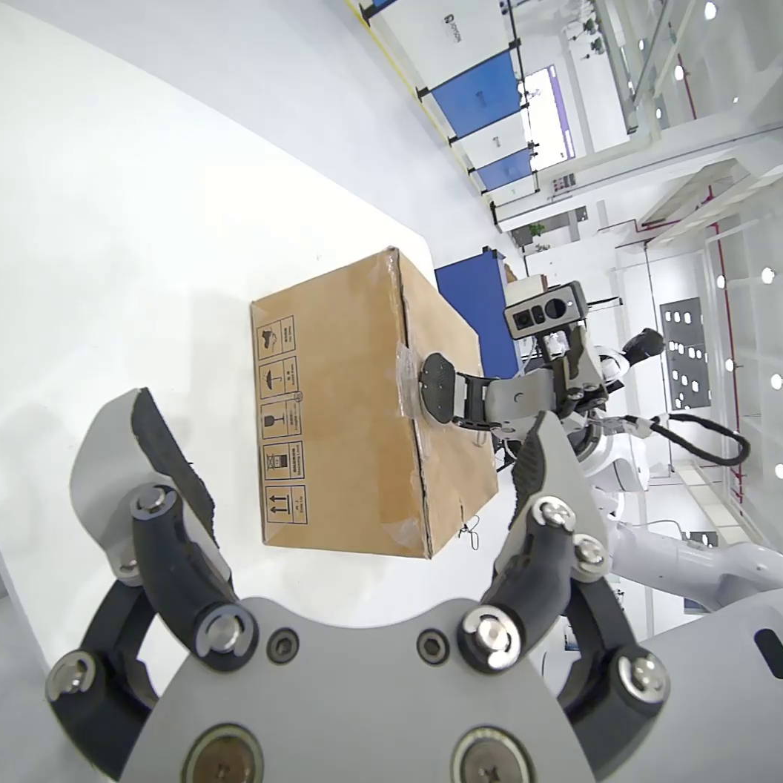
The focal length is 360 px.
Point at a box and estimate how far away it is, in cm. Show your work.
Location: (342, 414)
Edges: (366, 256), (381, 555)
Apparent span = sqrt((381 - 366)^2 + (555 - 256)^2) = 299 px
True span: about 24.1 cm
Distance = focal length * true span / apparent span = 360 * 24.1 / 299 = 29.0 cm
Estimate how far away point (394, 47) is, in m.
3.298
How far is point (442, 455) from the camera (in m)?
0.306
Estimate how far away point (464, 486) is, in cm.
34.7
